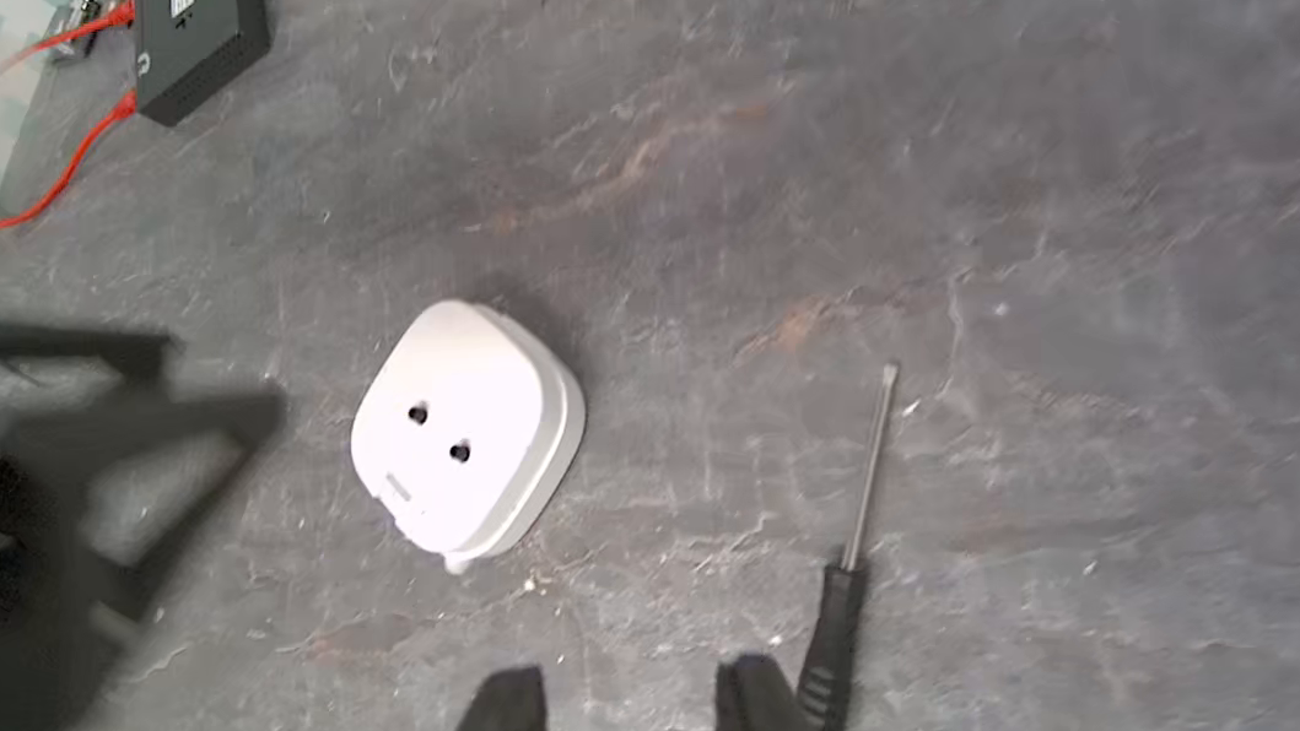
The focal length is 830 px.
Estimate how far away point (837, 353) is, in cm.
32.9
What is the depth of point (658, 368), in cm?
36.3
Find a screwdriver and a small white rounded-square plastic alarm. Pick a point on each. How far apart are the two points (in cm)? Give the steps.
Screwdriver: at (824, 686), depth ≈ 29.3 cm
Small white rounded-square plastic alarm: at (472, 404), depth ≈ 35.4 cm
Offset in the image plane ≈ 16.1 cm
Depth offset = 35.4 − 29.3 = 6.1 cm
Total distance = √(offset in the image plane² + depth offset²) = √(16.1² + 6.1²) = 17.2 cm
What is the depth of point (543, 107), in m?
0.439
